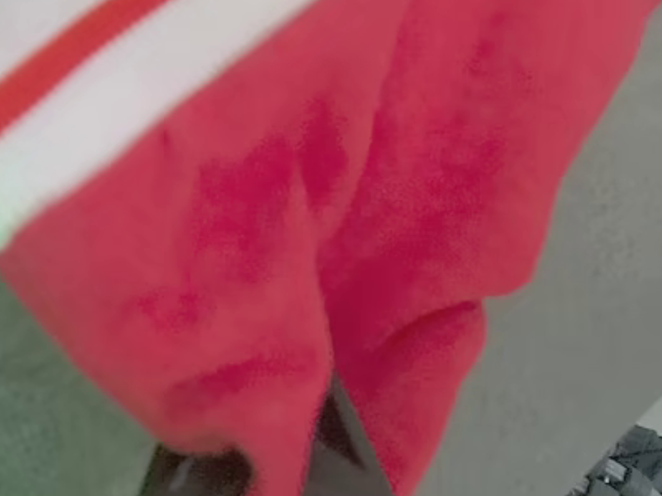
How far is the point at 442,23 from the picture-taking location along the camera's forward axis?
6.00 inches

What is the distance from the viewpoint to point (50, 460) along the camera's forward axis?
113mm

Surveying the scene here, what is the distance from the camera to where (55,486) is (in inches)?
4.49

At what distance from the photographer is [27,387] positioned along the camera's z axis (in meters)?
0.109

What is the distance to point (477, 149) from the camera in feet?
0.494
